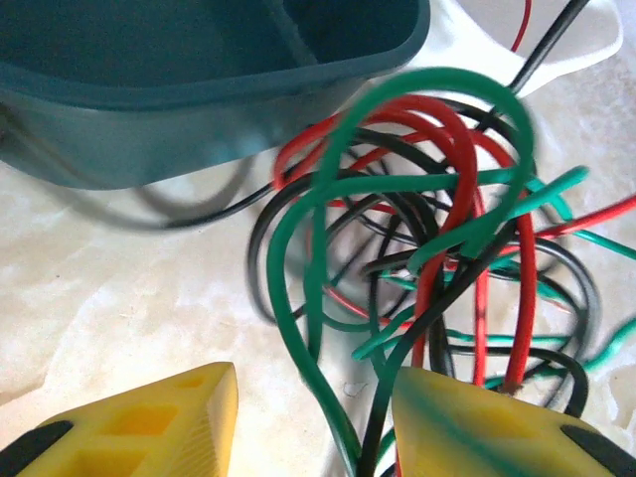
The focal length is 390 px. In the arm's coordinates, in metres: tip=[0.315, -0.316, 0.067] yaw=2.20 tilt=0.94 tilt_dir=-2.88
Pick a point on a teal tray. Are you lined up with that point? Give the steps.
Teal tray: at (200, 130)
Going straight down, the gripper lands at: (250, 391)
Error right in the image ≈ -0.035 m
Error up in the image ≈ 0.064 m
Image right, in the arm's axes = (cos(yaw), sin(yaw)) = (cos(2.20), sin(2.20)) = (-0.589, 0.808)
Image up, in the arm's axes = (-sin(yaw), cos(yaw)) = (-0.808, -0.589)
Move = error right × image right + error up × image up = -0.035 × (-0.589, 0.808) + 0.064 × (-0.808, -0.589) = (-0.031, -0.066) m
Target = tip + move = (0.315, -0.316) + (-0.031, -0.066) = (0.284, -0.382) m
Length of the move = √((-0.031)² + (-0.066)²) = 0.073 m
Lined up (within 0.02 m)? 0.073 ≥ 0.02, so no
